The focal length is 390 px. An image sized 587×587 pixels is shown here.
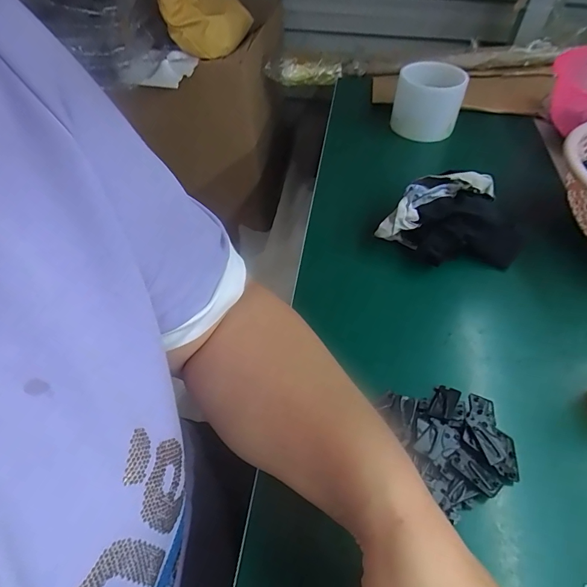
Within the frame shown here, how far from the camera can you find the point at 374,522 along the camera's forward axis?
18.1cm

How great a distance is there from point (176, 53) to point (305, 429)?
640 mm

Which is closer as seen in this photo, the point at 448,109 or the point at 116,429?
the point at 116,429

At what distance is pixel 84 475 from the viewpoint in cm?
16.4

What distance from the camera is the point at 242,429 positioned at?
0.256 meters

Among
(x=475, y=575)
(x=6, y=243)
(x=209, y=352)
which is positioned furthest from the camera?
(x=209, y=352)

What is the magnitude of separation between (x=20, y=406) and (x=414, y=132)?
1.781 feet

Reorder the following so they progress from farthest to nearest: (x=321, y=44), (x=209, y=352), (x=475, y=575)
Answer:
(x=321, y=44) > (x=209, y=352) > (x=475, y=575)

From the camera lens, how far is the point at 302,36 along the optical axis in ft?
2.903

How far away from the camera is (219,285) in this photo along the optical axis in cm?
26.0

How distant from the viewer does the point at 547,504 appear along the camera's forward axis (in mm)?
265

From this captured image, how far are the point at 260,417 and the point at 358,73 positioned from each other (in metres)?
0.657

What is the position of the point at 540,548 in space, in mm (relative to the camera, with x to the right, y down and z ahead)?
(155, 160, 248)

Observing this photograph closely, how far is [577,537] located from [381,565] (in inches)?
6.59

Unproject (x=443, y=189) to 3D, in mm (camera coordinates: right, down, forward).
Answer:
(150, -103, 393)

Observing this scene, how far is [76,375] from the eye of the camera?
163mm

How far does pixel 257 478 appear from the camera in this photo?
266 mm

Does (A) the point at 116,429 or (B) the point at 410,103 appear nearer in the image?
(A) the point at 116,429

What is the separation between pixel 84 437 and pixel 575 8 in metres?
0.920

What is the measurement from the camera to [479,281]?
1.274 ft

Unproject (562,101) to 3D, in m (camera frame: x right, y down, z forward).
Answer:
(0.340, -0.242, 0.498)

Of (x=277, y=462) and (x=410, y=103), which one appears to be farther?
(x=410, y=103)

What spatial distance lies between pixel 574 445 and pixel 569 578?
9.2 cm
